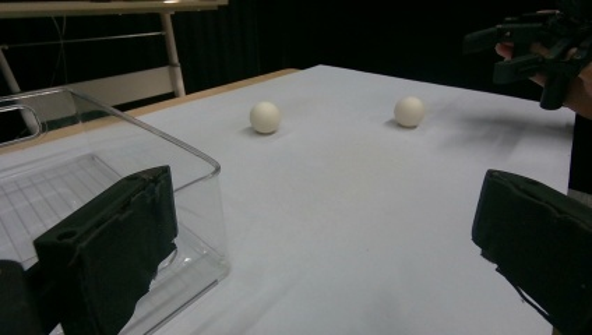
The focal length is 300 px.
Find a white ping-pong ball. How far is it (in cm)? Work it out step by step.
Pixel: (409, 108)
Endpoints: (394, 111), (425, 111)
Apparent span = 425 − 394 = 31 px
Real span ≈ 4.0 cm
Distance from the camera = focal length × real span ÷ apparent span = 300 × 4.0 ÷ 31 = 38.7 cm
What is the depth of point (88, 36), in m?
1.546
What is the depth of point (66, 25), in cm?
147.0
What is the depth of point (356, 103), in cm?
50.5
